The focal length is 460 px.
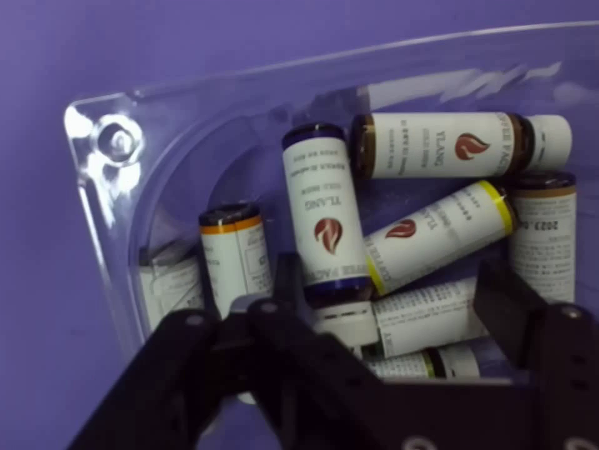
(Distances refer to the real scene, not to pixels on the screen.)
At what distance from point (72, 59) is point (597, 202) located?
21.4cm

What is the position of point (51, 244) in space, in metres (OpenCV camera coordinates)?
(-0.100, 0.008, 0.186)

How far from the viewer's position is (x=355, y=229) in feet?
0.527

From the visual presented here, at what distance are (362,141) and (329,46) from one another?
1.71 inches

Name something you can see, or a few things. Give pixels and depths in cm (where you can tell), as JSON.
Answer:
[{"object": "clear plastic tray", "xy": [282, 70]}, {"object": "blue-banded bottle", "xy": [324, 207], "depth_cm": 15.6}, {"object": "orange-banded bottle", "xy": [233, 256], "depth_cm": 16.5}]

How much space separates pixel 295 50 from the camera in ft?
0.573

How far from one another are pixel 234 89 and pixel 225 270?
6.9cm

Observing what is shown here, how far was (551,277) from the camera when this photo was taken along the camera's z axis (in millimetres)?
170

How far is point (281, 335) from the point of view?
0.107 metres

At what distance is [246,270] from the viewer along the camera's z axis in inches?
6.54

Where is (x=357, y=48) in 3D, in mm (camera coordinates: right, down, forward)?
(22, -67, 175)

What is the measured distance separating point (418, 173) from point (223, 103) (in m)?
0.079

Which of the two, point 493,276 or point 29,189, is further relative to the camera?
point 29,189

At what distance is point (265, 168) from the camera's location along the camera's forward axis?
18.2cm

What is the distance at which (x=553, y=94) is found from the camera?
179mm

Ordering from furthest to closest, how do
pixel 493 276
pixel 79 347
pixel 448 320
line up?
pixel 79 347, pixel 448 320, pixel 493 276

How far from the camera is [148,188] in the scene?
0.598ft
